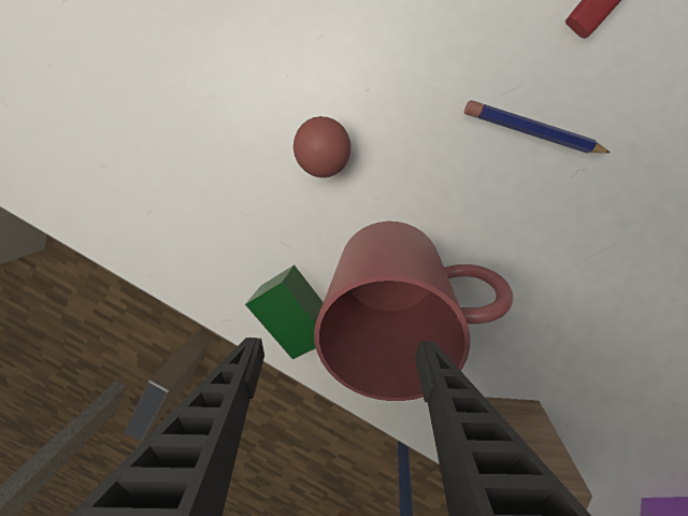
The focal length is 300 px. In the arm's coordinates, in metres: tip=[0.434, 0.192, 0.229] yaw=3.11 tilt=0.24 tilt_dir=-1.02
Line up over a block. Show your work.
Block: pixel (288, 311)
Going straight down, the gripper lands at: (362, 246)
Error right in the image ≈ -0.060 m
Error up in the image ≈ -0.055 m
Image right, in the arm's axes = (cos(yaw), sin(yaw)) = (cos(3.11), sin(3.11)) = (-1.000, 0.032)
Image up, in the arm's axes = (-sin(yaw), cos(yaw)) = (-0.032, -1.000)
Move = error right × image right + error up × image up = -0.060 × (-1.000, 0.032) + (-0.055) × (-0.032, -1.000) = (0.062, 0.053) m
New position = tip + move = (0.434, 0.192) + (0.062, 0.053) = (0.496, 0.245) m
Length of the move = √(0.062² + 0.053²) = 0.082 m
Lined up before the move (within 0.02 m)? 0.082 ≥ 0.02, so no
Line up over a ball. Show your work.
Ball: pixel (321, 146)
Going straight down, the gripper lands at: (362, 246)
Error right in the image ≈ -0.029 m
Error up in the image ≈ 0.084 m
Image right, in the arm's axes = (cos(yaw), sin(yaw)) = (cos(3.11), sin(3.11)) = (-1.000, 0.032)
Image up, in the arm's axes = (-sin(yaw), cos(yaw)) = (-0.032, -1.000)
Move = error right × image right + error up × image up = -0.029 × (-1.000, 0.032) + 0.084 × (-0.032, -1.000) = (0.026, -0.085) m
New position = tip + move = (0.434, 0.192) + (0.026, -0.085) = (0.460, 0.107) m
Length of the move = √(0.026² + (-0.085)²) = 0.089 m
Lined up before the move (within 0.02 m)? 0.089 ≥ 0.02, so no
